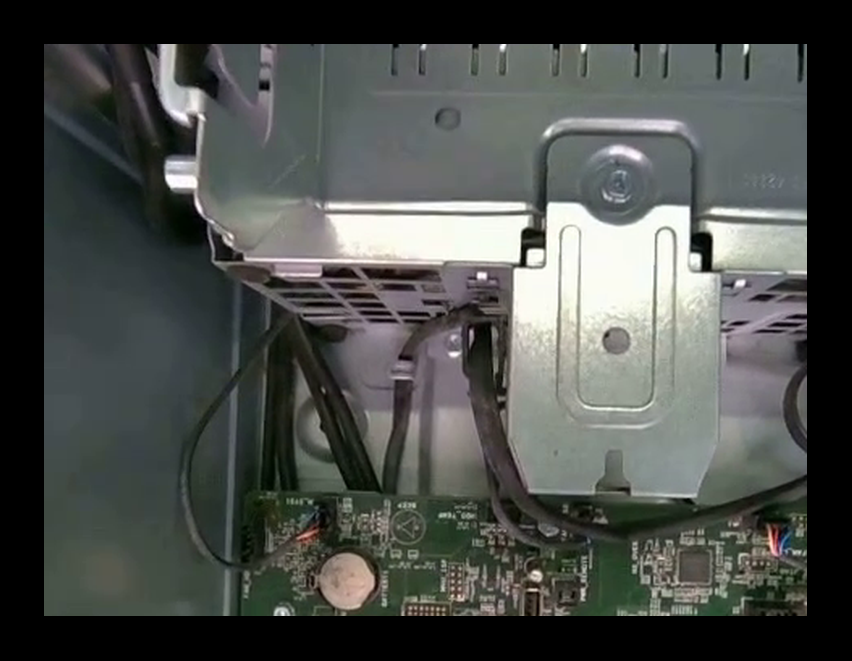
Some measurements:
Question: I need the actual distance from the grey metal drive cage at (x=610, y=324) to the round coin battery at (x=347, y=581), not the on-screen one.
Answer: Estimated: 5.3 in.

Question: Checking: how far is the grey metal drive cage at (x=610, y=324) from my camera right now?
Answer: I'd estimate 5.8 in.

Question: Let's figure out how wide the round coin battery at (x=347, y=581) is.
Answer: Around 0.8 in, I'd say.

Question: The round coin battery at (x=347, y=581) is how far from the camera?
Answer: 8.9 in, roughly.

